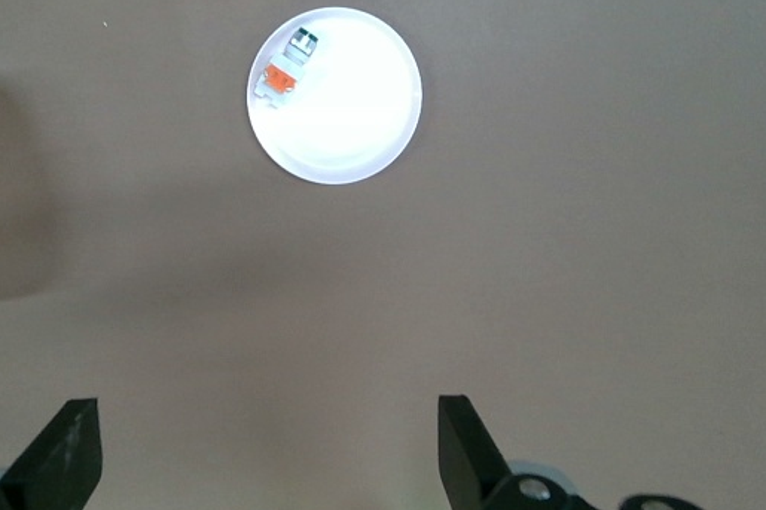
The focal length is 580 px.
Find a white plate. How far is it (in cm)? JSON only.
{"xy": [348, 121], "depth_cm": 62.8}
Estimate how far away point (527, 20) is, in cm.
60.5
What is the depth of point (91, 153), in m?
0.646
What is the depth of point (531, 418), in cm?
68.9
